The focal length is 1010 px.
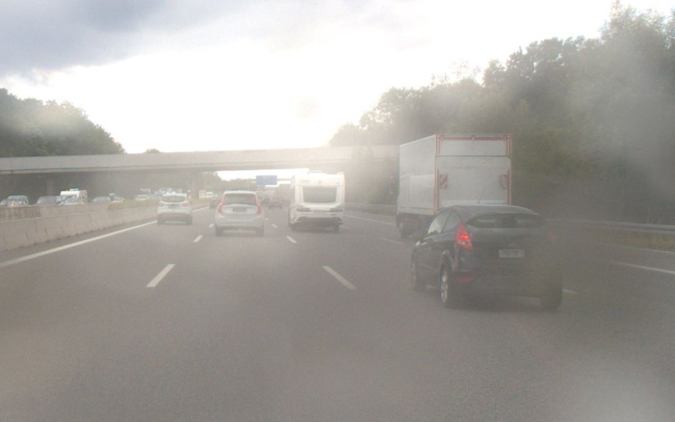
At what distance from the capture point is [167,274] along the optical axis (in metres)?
20.9

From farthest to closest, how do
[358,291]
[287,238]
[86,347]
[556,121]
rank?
[287,238] > [556,121] > [358,291] > [86,347]

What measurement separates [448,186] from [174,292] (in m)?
16.9

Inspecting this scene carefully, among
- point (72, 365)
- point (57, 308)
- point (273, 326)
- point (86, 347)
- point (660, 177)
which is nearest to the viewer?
point (72, 365)

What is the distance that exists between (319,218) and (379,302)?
2876cm

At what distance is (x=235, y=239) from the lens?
125 feet

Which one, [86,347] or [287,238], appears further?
[287,238]

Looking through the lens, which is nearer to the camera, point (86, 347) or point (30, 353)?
point (30, 353)

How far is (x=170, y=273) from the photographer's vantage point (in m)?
21.1

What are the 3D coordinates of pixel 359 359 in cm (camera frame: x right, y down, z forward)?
(21, 142, 1019)

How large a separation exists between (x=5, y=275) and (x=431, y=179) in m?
16.1

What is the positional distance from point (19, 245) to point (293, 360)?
20.4m

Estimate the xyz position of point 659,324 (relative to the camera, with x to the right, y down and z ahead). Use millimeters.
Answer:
(4204, 1406, 13634)

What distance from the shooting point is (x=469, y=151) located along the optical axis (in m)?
32.5

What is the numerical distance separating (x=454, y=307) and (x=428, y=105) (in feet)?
64.8

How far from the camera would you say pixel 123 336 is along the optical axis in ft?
37.4

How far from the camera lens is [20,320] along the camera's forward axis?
1249 cm

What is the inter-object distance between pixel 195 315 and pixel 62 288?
482 centimetres

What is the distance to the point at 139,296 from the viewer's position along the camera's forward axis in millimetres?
16129

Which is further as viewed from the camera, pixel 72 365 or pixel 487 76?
pixel 487 76

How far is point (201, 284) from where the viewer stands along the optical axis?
18576 millimetres

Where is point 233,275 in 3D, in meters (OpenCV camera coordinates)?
(-2.10, 1.25, 20.38)

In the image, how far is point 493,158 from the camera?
107ft
